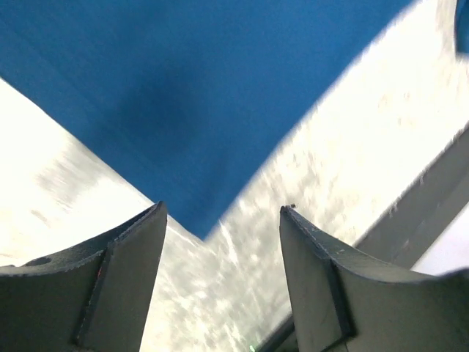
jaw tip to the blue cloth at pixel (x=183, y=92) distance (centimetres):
12
